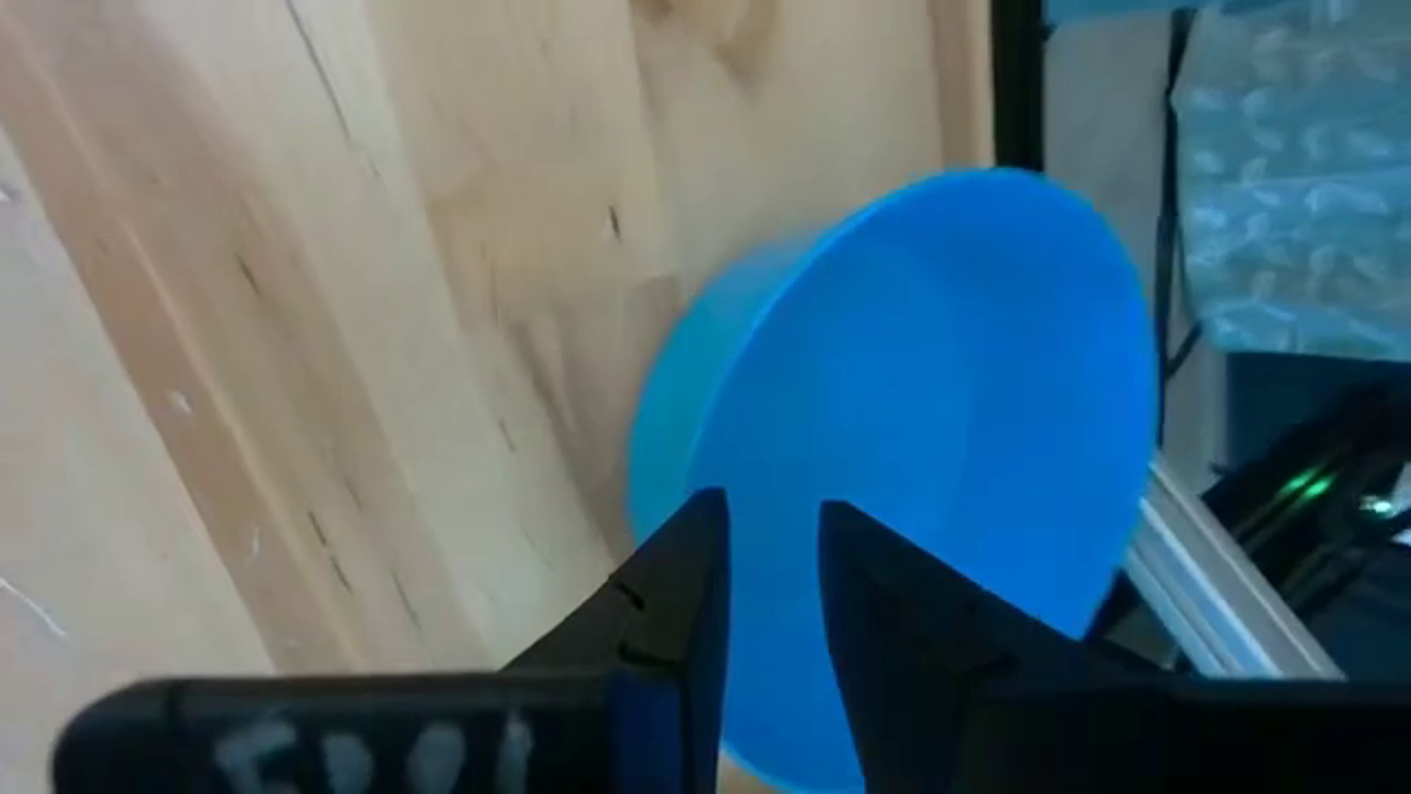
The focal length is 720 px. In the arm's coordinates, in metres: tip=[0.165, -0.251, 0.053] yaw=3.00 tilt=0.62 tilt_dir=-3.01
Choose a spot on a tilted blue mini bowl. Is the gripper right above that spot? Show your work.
Tilted blue mini bowl: at (927, 442)
Where the gripper would land: (652, 469)
Offset right in the picture ≈ 0.075 m
Offset up in the picture ≈ -0.004 m
Picture right, in the arm's axes = (cos(yaw), sin(yaw)) = (cos(3.00), sin(3.00)) = (-0.990, 0.141)
Picture up, in the arm's axes = (-sin(yaw), cos(yaw)) = (-0.141, -0.990)
Move = offset right · picture right + offset up · picture up = 0.075 · (-0.990, 0.141) + (-0.004) · (-0.141, -0.990) = (-0.074, 0.015) m
Target = tip + move = (0.165, -0.251) + (-0.074, 0.015) = (0.091, -0.236) m
Length of the move = √((-0.074)² + 0.015²) = 0.076 m
Lined up (within 0.02 m)? 0.076 ≥ 0.02, so no
